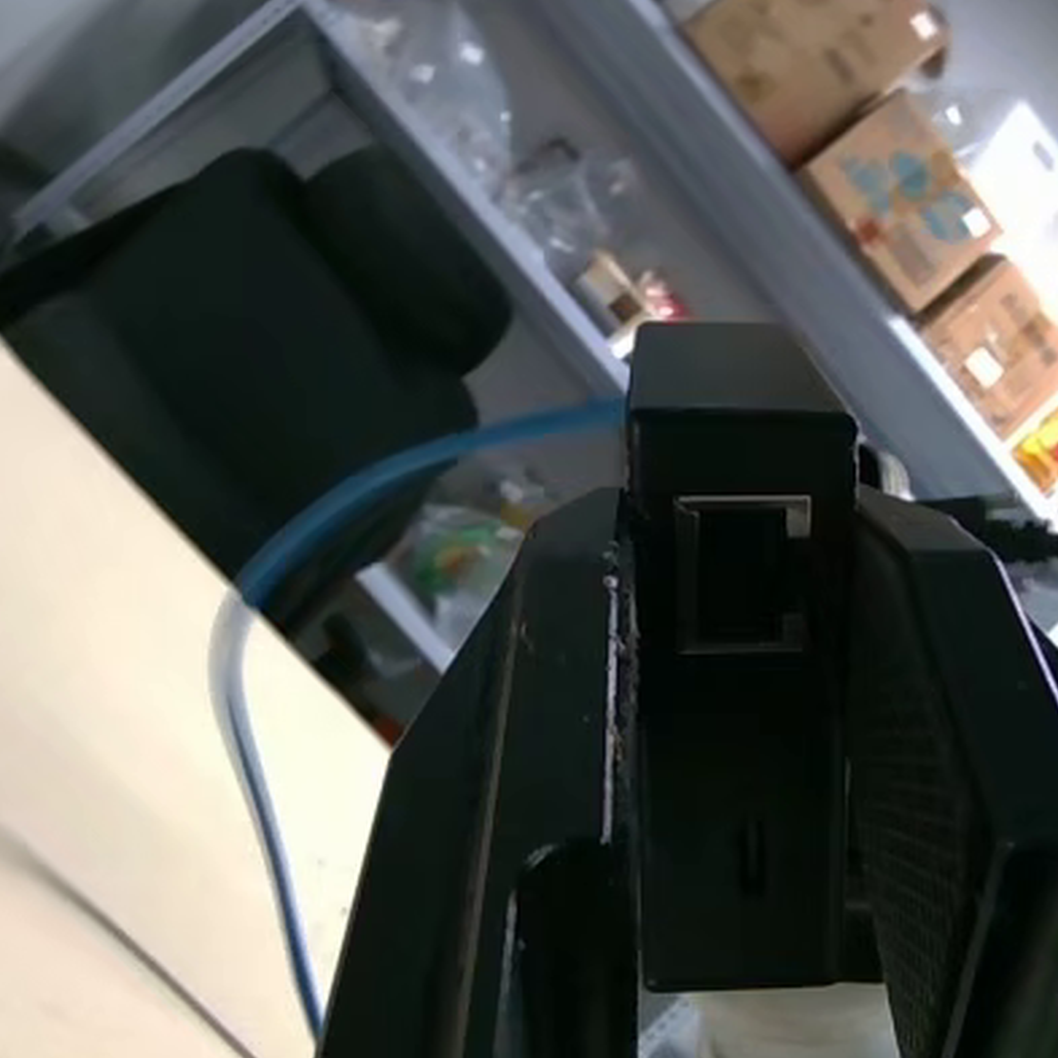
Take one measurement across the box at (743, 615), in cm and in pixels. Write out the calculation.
Actual size ~ 6.9 cm
Opposite edges: (733, 325), (757, 989)
Apparent size = sqrt((757 - 733)**2 + (989 - 325)**2) = 664 px
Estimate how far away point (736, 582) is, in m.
0.09
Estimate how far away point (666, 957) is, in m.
0.10
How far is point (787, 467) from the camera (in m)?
0.09
